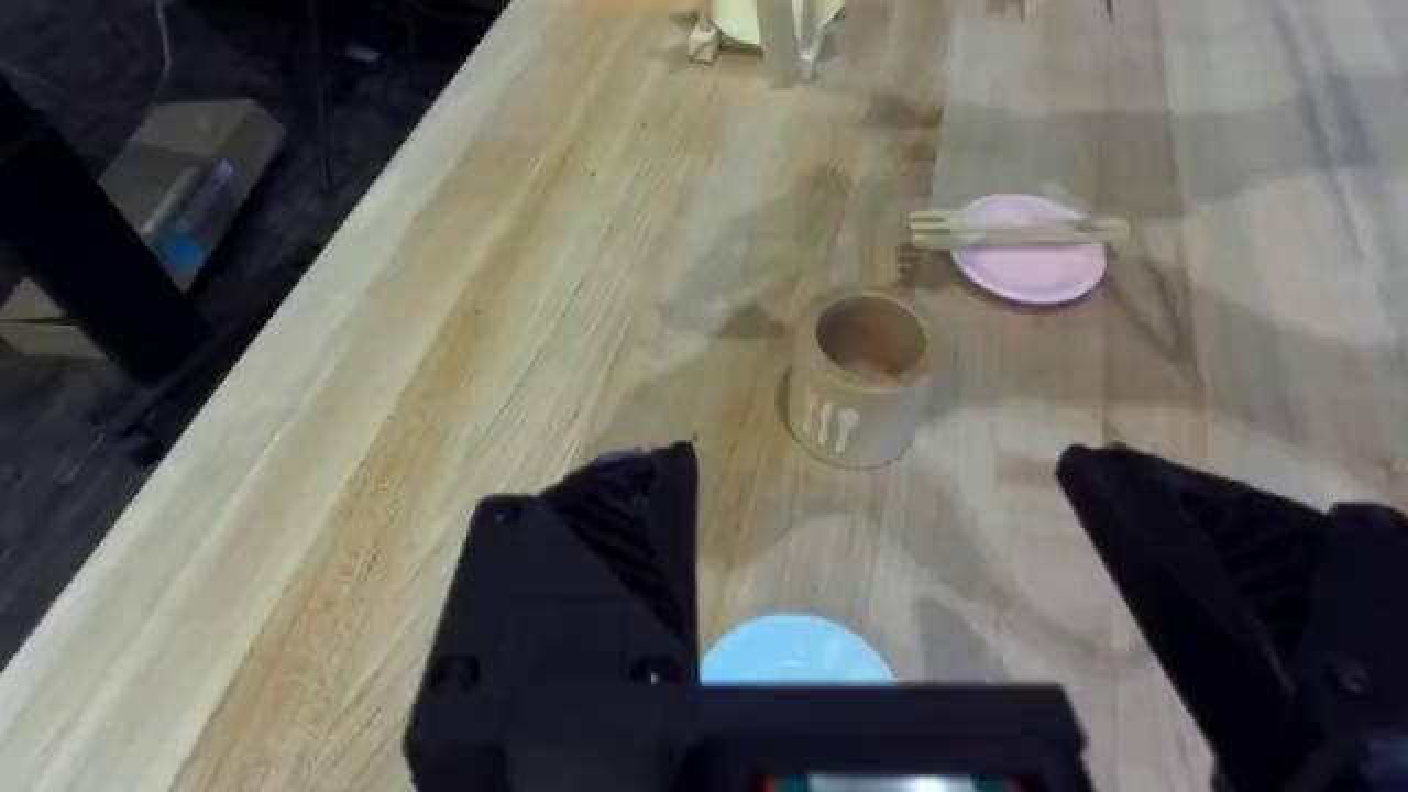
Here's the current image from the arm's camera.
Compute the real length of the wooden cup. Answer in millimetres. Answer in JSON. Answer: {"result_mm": 77}
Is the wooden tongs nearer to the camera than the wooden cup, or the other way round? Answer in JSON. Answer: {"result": "wooden cup"}
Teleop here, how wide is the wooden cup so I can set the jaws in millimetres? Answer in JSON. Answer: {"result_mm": 53}
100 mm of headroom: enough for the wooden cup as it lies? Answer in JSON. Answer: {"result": true}
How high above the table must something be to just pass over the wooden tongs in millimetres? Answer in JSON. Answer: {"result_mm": 17}
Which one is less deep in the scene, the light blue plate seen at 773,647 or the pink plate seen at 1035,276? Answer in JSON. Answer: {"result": "light blue plate"}
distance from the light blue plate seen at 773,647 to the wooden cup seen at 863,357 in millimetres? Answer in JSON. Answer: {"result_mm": 131}
